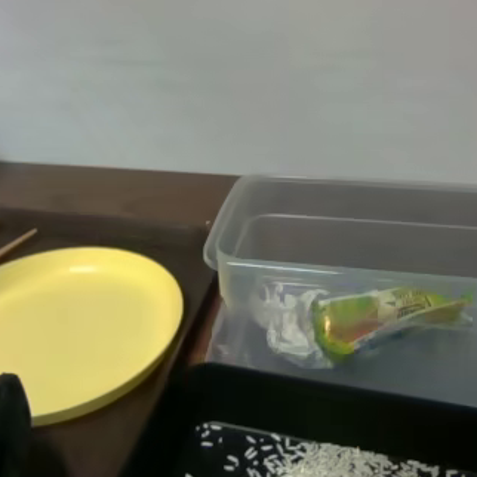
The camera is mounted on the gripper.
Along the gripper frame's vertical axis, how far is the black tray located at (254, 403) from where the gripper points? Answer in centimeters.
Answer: Down by 13.1 cm.
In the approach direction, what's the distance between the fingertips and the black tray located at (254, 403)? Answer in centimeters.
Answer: 14.2 cm.
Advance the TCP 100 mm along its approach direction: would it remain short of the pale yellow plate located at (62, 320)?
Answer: Yes.
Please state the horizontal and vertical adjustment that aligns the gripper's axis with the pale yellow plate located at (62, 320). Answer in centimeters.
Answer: Left by 14.8 cm and down by 13.8 cm.
